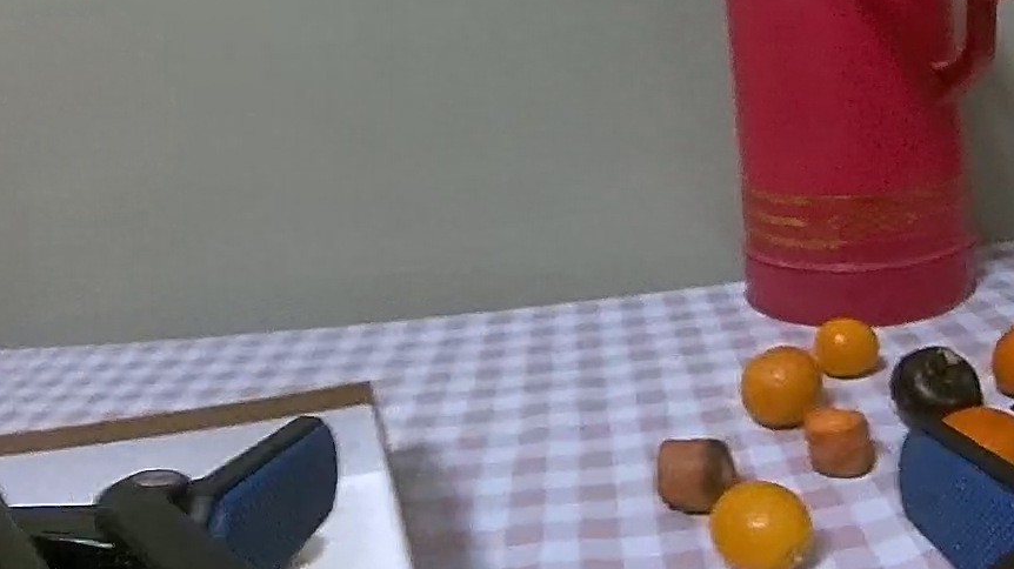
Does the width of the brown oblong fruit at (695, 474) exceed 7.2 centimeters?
No.
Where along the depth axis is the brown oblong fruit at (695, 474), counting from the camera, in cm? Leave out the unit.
32.0
